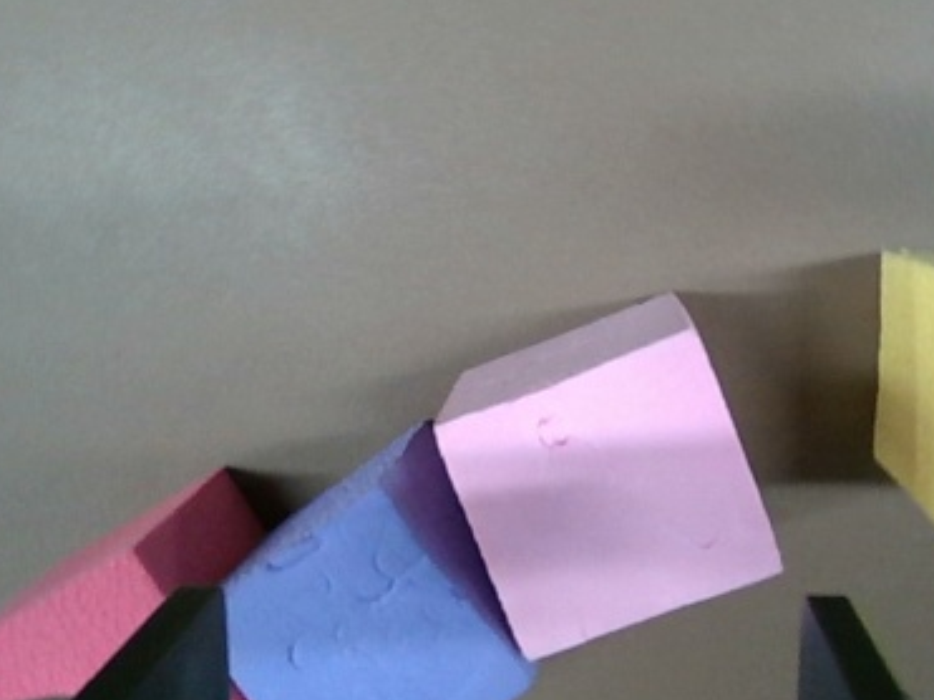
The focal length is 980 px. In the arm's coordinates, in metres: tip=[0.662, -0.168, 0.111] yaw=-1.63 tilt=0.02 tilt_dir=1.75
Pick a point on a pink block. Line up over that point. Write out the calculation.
Pink block: pixel (605, 487)
Spot straight below the gripper: (536, 530)
Gap right in the picture ≈ 0.015 m
Gap up in the picture ≈ 0.010 m
Picture right, in the arm's axes = (cos(yaw), sin(yaw)) = (cos(-1.63), sin(-1.63)) = (-0.059, -0.998)
Picture up, in the arm's axes = (-sin(yaw), cos(yaw)) = (0.998, -0.059)
Move = gap right × picture right + gap up × picture up = 0.015 × (-0.059, -0.998) + 0.010 × (0.998, -0.059) = (0.009, -0.016) m
Goal = tip + move = (0.662, -0.168) + (0.009, -0.016) = (0.671, -0.184) m
Distance to move = √(0.009² + (-0.016)²) = 0.018 m
Lined up to begin with (within 0.02 m)? 0.018 < 0.02, so yes
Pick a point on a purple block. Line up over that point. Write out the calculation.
Purple block: pixel (371, 645)
Spot straight below the gripper: (536, 530)
Gap right in the picture ≈ -0.039 m
Gap up in the picture ≈ -0.028 m
Picture right, in the arm's axes = (cos(yaw), sin(yaw)) = (cos(-1.63), sin(-1.63)) = (-0.059, -0.998)
Picture up, in the arm's axes = (-sin(yaw), cos(yaw)) = (0.998, -0.059)
Move = gap right × picture right + gap up × picture up = -0.039 × (-0.059, -0.998) + (-0.028) × (0.998, -0.059) = (-0.026, 0.041) m
Goal = tip + move = (0.662, -0.168) + (-0.026, 0.041) = (0.636, -0.127) m
Distance to move = √((-0.026)² + 0.041²) = 0.049 m
Lined up to begin with (within 0.02 m)? 0.049 ≥ 0.02, so no
